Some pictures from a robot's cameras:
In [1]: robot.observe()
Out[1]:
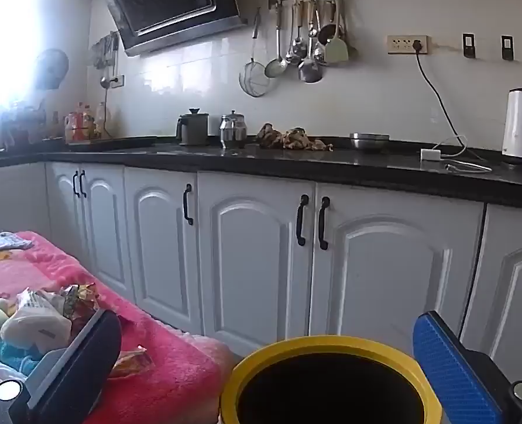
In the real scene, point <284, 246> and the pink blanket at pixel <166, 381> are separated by 62 centimetres, point to point.
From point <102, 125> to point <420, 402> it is 234 centimetres.
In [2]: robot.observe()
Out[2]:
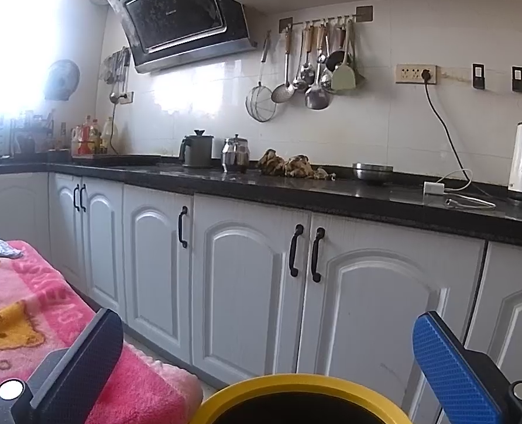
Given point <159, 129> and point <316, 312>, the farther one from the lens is point <159, 129>.
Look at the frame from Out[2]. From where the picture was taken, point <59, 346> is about 41 centimetres away.
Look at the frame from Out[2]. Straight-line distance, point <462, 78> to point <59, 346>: 133 centimetres.
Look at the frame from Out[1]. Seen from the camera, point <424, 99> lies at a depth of 115 centimetres.
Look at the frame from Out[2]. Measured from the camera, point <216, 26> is 152 centimetres away.
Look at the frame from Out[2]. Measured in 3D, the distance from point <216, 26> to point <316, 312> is 135 centimetres.
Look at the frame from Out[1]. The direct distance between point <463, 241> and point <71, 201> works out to 167 centimetres.
